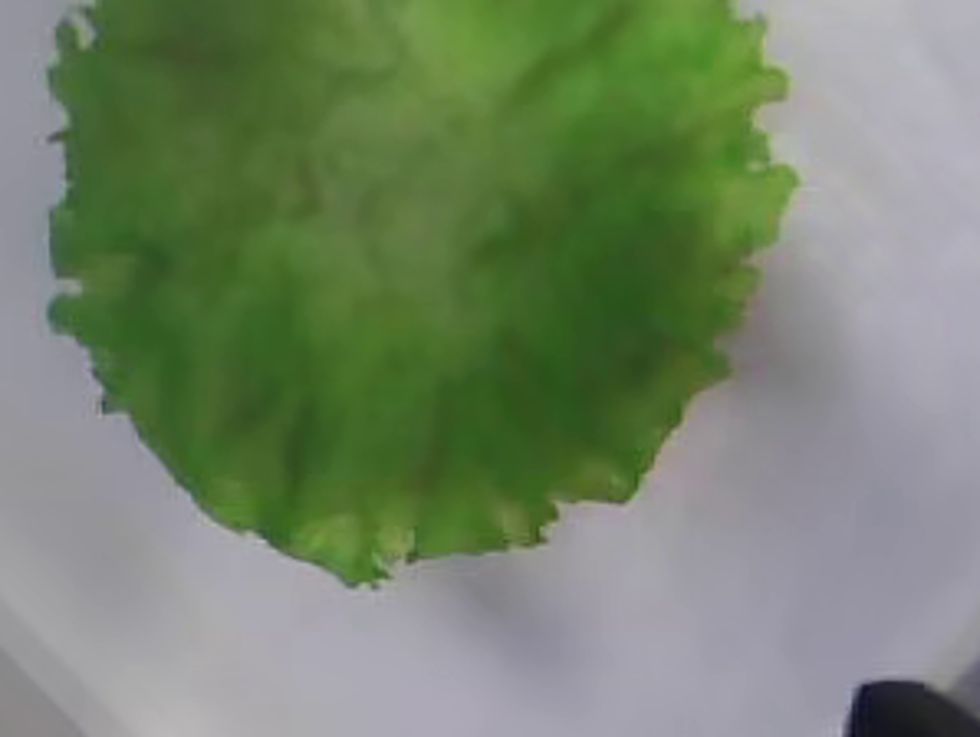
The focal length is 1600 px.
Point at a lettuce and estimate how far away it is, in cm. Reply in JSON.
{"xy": [409, 80], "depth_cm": 22.9}
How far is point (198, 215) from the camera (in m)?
0.24
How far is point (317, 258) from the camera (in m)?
0.24
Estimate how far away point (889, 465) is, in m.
0.23
